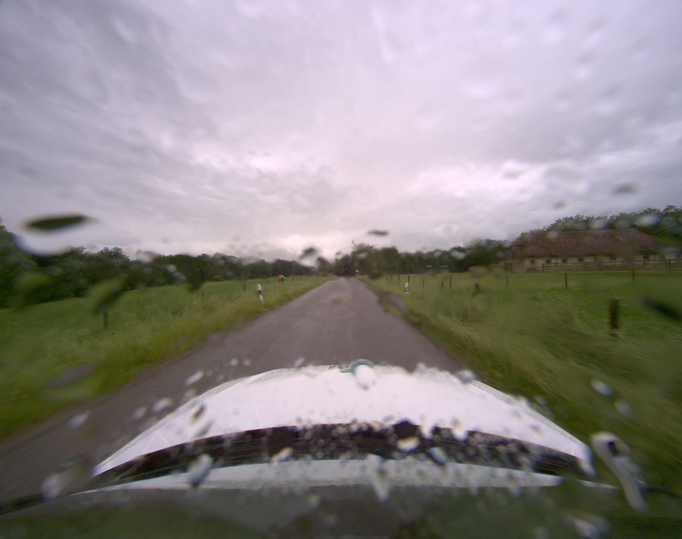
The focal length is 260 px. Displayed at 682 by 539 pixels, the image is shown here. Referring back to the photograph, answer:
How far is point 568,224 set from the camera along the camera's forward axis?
205 feet

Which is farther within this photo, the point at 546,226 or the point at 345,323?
the point at 546,226

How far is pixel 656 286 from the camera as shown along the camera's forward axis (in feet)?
53.2

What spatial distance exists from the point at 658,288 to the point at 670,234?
206ft

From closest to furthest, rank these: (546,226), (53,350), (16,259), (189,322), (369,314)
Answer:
(53,350)
(189,322)
(369,314)
(16,259)
(546,226)

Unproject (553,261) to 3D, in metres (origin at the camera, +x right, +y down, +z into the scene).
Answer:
(37.84, -1.18, 46.49)

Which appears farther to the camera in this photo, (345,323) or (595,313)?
(595,313)

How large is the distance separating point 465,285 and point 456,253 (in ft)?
195

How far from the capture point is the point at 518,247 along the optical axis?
4995 cm

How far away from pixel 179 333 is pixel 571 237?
64787 mm

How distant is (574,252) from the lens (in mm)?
46218

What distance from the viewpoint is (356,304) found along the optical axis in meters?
11.2

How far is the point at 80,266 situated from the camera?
3141 inches

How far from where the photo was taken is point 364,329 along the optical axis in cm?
669

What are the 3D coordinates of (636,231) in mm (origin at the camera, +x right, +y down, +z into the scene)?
(56645, -6975, 49645)

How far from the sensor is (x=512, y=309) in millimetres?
4727

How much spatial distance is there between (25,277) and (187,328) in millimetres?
46009

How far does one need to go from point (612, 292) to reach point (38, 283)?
6163cm

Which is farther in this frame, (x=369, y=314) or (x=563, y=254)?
(x=563, y=254)

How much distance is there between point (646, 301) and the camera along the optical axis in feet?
36.1

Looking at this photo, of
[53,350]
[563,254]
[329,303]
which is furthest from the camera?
[563,254]

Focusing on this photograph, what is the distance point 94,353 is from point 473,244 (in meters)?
80.4

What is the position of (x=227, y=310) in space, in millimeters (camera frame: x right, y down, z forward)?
(-3999, 1416, 8638)
